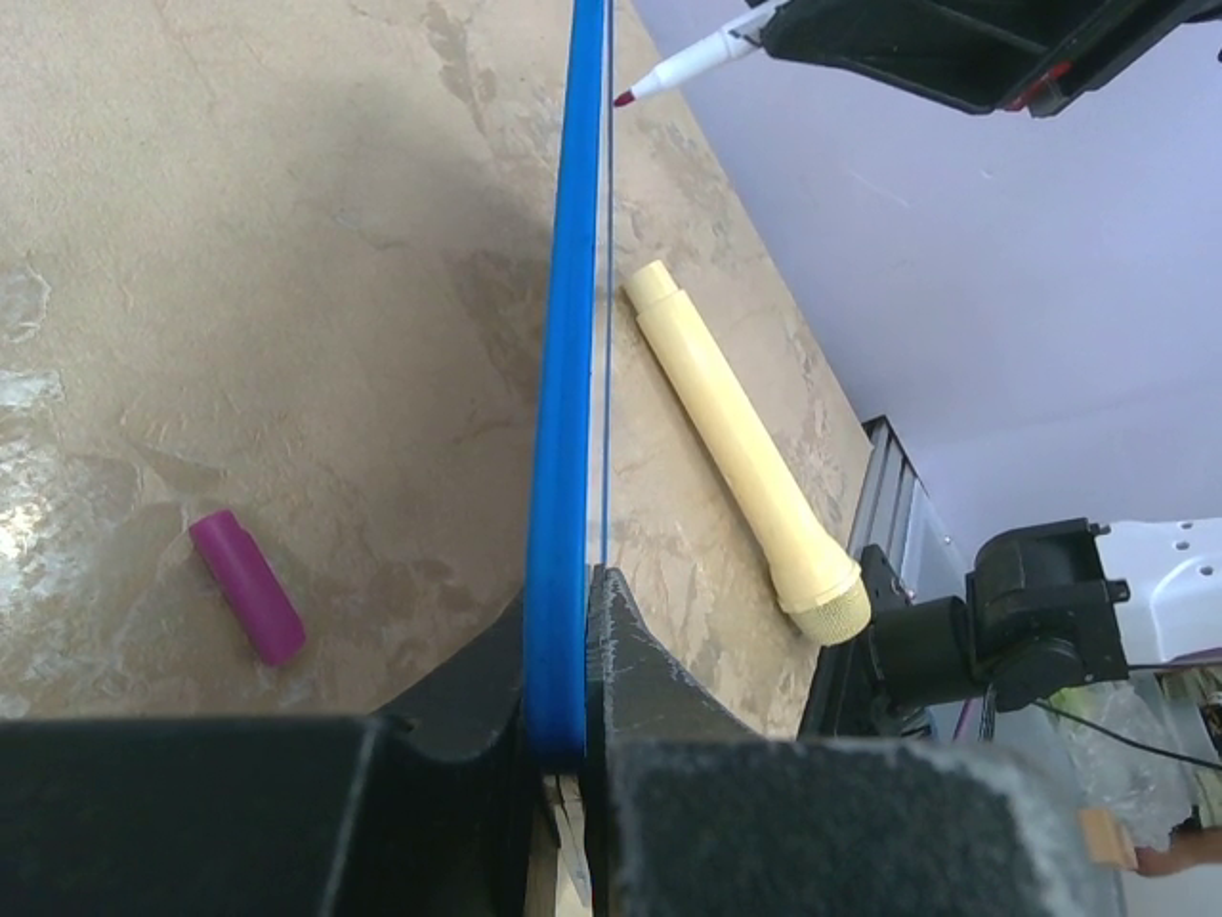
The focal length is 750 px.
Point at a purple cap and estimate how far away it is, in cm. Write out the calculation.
Location: (247, 587)
Edges: (208, 514), (291, 657)
Size in the image = sqrt((291 - 208)^2 + (657 - 514)^2) = 165 px
Real size: about 4.2 cm
Depth = focal length * real size / size in the image = 750 * 4.2 / 165 = 19.1 cm
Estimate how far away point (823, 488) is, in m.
0.548
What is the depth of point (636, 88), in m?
0.214
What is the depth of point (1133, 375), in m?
0.611
